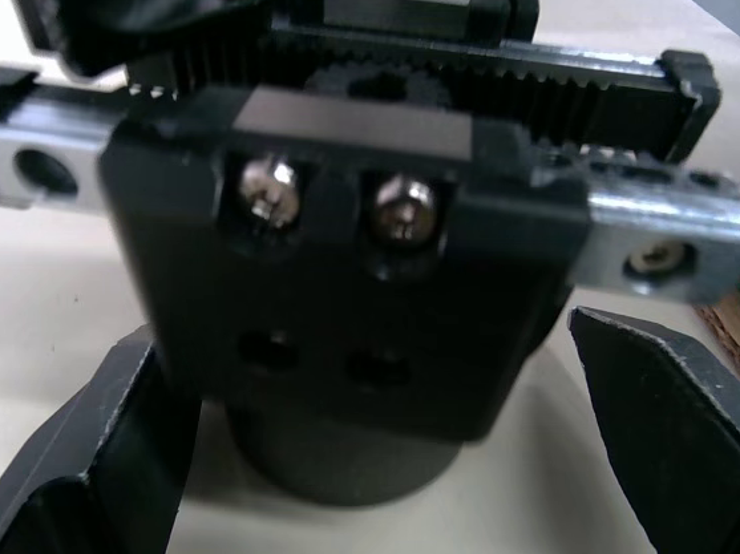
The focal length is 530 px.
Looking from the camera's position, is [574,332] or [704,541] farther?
[574,332]

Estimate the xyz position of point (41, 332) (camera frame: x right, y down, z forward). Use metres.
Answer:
(-0.065, 0.011, 0.101)

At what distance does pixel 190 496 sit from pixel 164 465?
0.59 inches

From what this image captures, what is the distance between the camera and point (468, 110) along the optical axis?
0.06m

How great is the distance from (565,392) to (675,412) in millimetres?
35

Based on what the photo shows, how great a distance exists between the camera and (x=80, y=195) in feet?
0.18

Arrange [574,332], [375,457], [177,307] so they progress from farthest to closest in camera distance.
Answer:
[574,332]
[375,457]
[177,307]

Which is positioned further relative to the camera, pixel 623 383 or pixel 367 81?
pixel 623 383

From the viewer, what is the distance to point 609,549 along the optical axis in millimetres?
81

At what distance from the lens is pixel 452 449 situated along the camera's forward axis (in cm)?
8.2

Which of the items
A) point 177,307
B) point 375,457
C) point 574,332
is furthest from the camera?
point 574,332

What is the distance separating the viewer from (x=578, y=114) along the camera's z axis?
6.1 centimetres

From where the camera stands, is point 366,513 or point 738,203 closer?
point 738,203

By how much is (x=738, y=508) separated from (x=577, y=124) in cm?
4.6

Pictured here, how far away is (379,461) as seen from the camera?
2.81 inches

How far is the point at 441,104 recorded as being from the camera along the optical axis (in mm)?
54

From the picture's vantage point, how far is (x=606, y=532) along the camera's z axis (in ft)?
0.27

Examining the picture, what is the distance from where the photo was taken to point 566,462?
92 millimetres

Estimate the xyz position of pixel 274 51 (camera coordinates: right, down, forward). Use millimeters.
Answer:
(-11, -26, 61)

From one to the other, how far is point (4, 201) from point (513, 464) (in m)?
0.09

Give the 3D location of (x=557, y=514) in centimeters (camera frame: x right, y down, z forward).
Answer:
(3.1, 3.9, 8.5)

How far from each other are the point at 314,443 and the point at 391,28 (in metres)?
0.05

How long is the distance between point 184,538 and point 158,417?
22mm
